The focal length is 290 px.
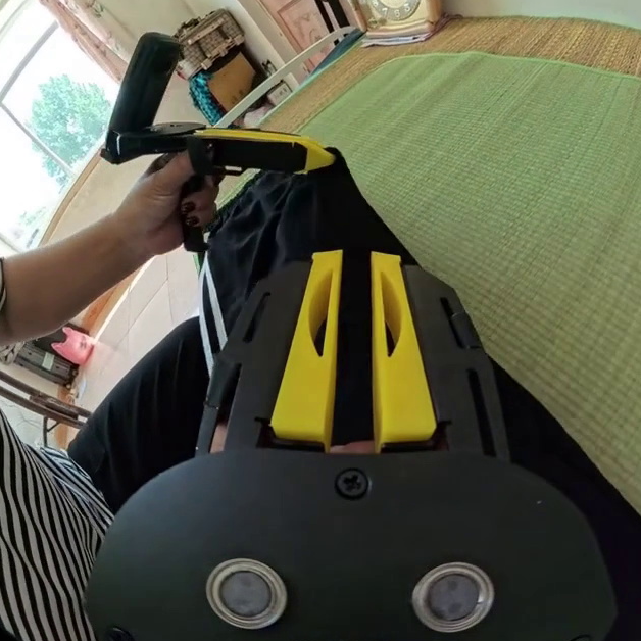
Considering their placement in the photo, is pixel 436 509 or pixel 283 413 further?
pixel 283 413

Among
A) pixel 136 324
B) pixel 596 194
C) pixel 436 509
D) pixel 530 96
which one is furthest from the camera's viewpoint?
pixel 136 324

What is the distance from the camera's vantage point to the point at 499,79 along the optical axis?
11.21 inches

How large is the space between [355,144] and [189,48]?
1.806 metres

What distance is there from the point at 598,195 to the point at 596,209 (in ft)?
0.065

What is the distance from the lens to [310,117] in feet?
1.832

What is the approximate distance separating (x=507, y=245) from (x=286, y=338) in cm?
23.6

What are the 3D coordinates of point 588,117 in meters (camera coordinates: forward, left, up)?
(0.186, -0.323, 0.229)

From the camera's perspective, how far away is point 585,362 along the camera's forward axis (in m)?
0.155

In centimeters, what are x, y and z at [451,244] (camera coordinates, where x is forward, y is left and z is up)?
(25.6, -12.9, 7.2)

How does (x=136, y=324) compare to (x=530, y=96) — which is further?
(x=136, y=324)

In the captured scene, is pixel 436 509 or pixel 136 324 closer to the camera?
pixel 436 509

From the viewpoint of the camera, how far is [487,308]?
215 millimetres

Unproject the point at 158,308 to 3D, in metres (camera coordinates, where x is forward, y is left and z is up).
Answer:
(1.750, 1.058, 0.039)

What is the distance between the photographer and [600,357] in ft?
0.485

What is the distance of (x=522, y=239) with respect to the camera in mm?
213

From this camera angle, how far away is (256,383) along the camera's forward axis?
0.074 metres

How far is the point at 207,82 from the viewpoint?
1453 mm

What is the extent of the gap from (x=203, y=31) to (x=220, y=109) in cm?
62.5

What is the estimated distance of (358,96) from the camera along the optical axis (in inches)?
19.27

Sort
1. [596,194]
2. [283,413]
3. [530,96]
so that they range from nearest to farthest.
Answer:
[283,413] → [596,194] → [530,96]

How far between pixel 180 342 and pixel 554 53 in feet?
2.533

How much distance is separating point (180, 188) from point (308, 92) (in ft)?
2.313
